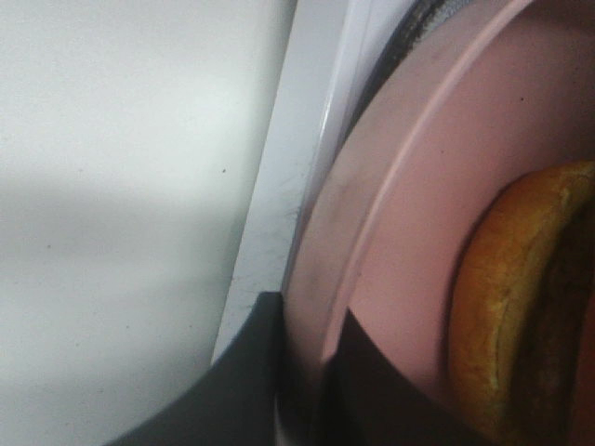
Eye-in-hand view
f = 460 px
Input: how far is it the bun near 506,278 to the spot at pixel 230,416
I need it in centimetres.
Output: 10.0 cm.
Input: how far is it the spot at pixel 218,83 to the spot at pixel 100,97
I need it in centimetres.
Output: 4.0 cm.
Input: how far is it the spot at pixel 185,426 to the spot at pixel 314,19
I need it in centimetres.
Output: 11.8 cm.
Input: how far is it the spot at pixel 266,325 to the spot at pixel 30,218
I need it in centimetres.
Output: 8.9 cm.
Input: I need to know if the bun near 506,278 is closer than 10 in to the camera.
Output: Yes.
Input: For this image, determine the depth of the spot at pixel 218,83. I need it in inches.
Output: 6.6 in.
